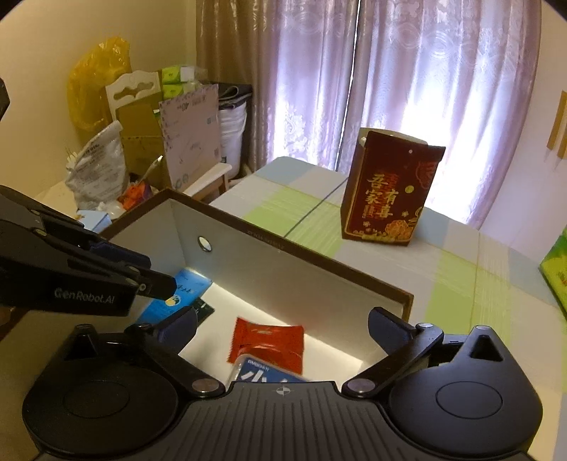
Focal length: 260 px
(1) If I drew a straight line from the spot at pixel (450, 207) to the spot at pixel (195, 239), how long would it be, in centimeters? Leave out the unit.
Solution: 126.3
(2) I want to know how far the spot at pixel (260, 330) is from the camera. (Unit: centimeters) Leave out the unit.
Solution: 24.5
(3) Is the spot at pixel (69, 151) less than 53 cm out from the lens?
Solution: No
